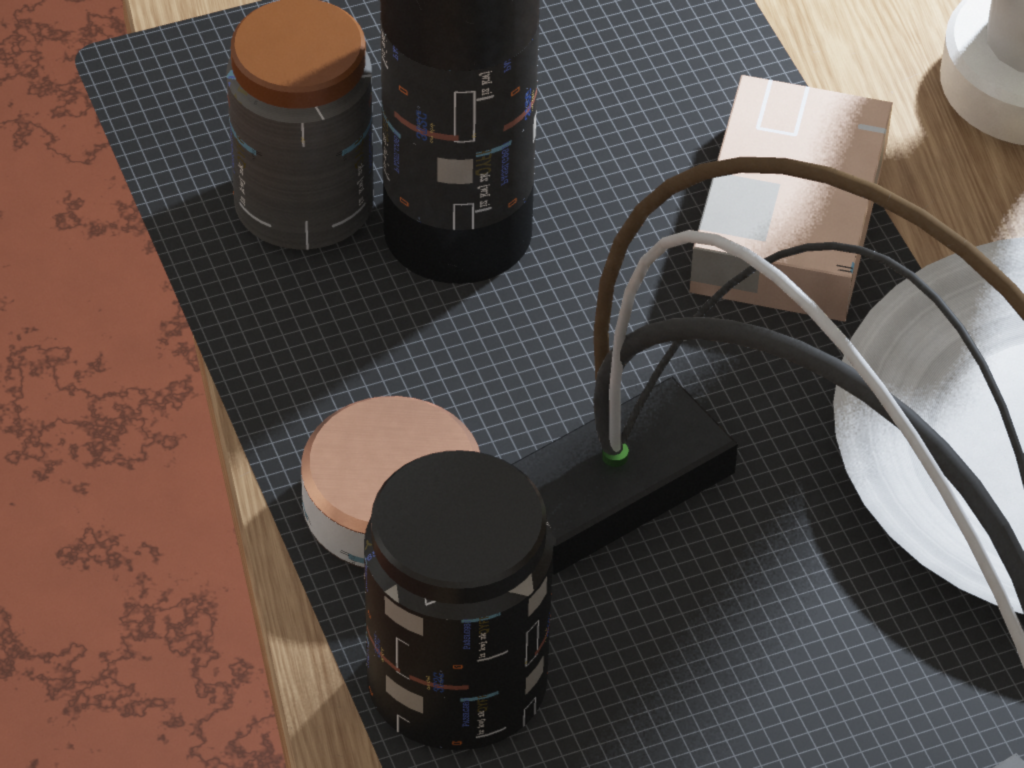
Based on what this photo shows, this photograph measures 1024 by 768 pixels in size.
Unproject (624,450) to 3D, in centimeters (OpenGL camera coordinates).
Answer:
(5.3, -3.1, -168.0)

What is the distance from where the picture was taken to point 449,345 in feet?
5.778

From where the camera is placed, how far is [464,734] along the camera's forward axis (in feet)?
5.212

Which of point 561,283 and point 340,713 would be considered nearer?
point 340,713

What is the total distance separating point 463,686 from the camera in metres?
1.560

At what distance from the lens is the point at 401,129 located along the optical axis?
1720 millimetres

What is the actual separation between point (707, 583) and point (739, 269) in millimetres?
180

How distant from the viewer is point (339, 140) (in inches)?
68.59

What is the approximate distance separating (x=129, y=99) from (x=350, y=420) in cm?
27.8

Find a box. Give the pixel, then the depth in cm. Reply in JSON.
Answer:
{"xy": [790, 201], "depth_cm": 178.2}

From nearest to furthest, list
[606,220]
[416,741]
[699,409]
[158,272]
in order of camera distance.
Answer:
[416,741]
[699,409]
[606,220]
[158,272]

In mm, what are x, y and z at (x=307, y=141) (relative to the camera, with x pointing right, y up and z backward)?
(-100, 118, -1734)

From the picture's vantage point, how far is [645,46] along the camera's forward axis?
6.236ft

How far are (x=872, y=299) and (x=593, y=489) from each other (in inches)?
8.10

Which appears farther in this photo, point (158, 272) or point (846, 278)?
point (158, 272)

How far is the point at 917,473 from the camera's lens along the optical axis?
1.702 meters

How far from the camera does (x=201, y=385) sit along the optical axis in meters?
2.788

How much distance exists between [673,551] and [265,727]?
0.949m
